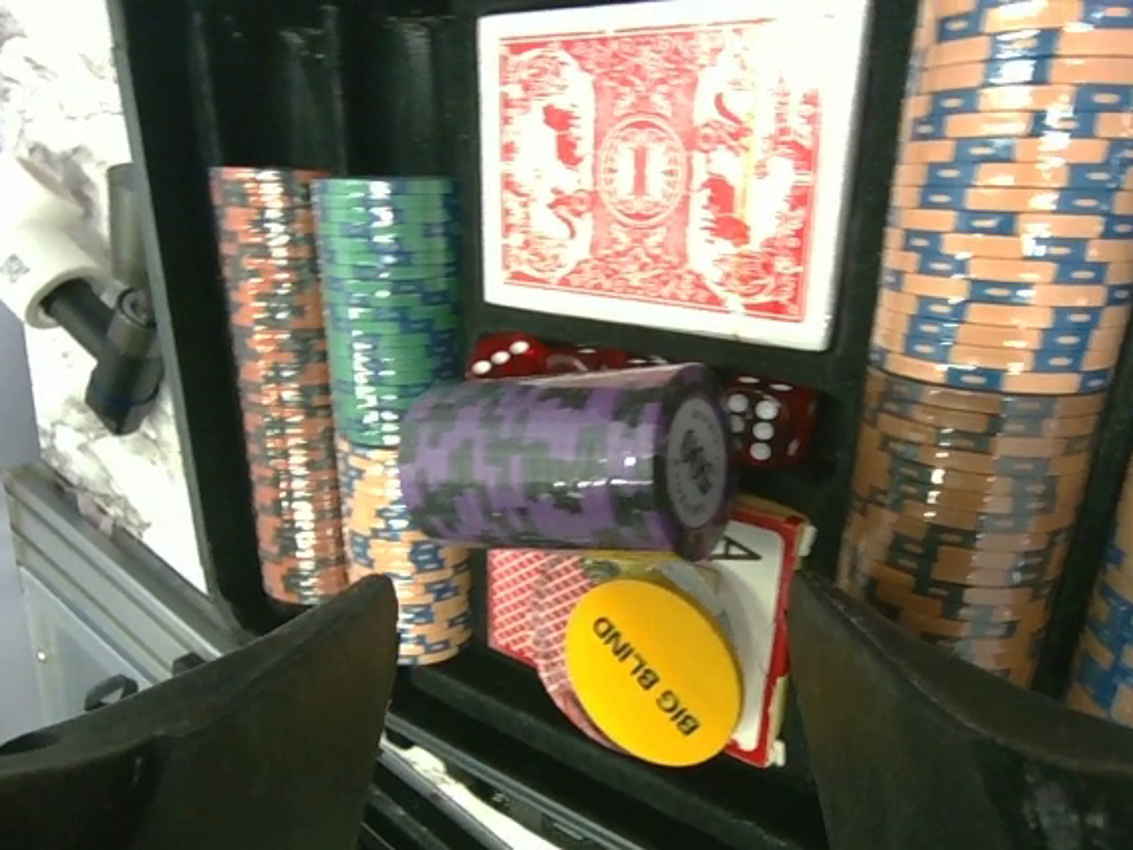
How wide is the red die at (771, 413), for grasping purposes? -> 1.7 centimeters
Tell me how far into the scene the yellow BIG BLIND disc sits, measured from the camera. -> 18.6 centimeters
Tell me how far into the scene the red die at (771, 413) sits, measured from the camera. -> 16.9 centimeters
